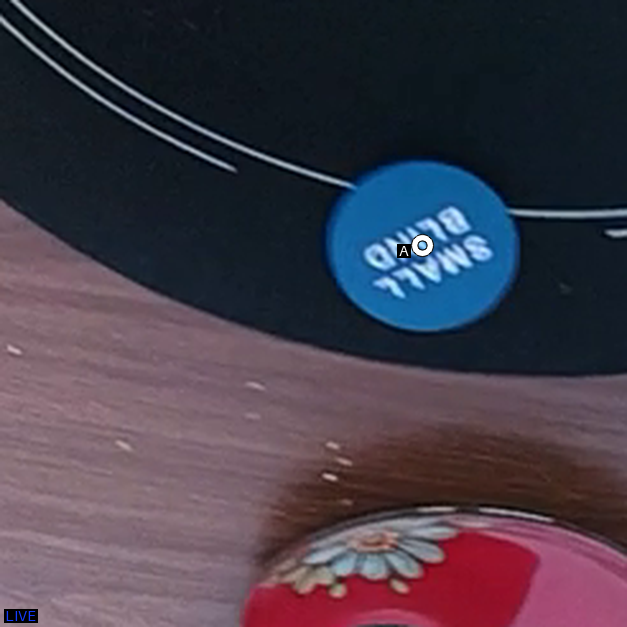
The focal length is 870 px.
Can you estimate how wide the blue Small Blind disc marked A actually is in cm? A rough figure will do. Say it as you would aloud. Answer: Five centimetres.
